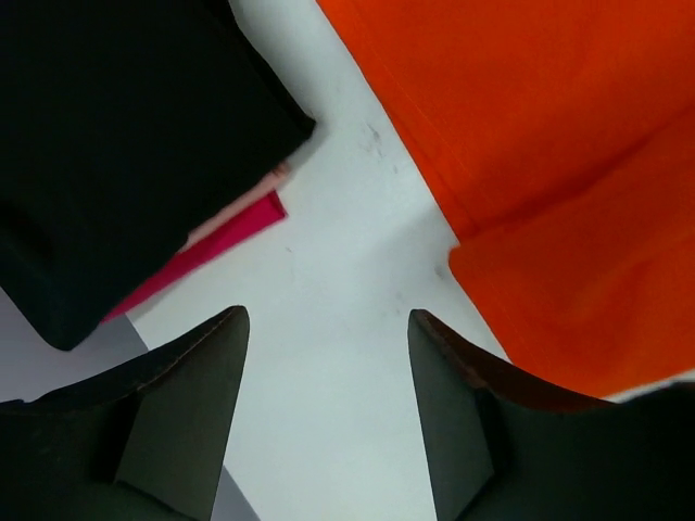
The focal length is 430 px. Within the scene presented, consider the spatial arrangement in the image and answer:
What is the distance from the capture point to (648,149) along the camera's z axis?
6.96 inches

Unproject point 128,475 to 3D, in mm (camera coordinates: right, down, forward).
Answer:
(-34, 34, 67)

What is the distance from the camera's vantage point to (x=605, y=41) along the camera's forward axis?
0.174 m

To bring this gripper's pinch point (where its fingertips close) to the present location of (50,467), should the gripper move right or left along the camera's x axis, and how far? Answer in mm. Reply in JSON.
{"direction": "left", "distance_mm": 32}

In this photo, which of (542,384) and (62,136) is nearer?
(542,384)

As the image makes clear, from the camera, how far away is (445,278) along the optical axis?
242mm

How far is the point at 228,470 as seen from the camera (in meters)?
0.386

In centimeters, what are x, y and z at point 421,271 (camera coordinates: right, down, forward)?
(4.6, 0.3, 24.8)

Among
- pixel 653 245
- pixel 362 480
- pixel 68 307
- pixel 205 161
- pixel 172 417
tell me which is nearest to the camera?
pixel 172 417

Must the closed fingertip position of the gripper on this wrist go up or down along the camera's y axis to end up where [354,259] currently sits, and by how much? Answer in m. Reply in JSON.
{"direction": "up", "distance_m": 0.022}

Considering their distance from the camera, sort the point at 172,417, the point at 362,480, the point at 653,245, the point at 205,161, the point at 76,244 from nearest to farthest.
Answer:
the point at 172,417 → the point at 653,245 → the point at 205,161 → the point at 76,244 → the point at 362,480

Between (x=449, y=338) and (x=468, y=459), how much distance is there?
0.111 ft

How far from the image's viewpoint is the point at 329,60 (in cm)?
23.5

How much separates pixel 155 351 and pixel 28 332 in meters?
0.360

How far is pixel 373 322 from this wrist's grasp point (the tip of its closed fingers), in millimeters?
127

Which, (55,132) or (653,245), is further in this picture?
(55,132)

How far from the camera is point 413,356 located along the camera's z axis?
0.143 metres

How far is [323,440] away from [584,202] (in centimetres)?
24.2

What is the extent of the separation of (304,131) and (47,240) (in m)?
0.191

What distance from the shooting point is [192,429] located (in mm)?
96

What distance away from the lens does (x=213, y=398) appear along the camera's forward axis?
0.366 feet

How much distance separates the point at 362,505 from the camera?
0.323m

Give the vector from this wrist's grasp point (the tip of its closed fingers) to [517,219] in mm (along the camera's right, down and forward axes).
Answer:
(92, -41, 62)

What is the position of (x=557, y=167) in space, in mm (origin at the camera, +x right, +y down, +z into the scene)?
(100, -47, 197)

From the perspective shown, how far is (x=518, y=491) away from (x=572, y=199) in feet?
0.545

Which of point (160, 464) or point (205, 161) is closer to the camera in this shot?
point (160, 464)

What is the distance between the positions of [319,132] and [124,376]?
19.7 centimetres
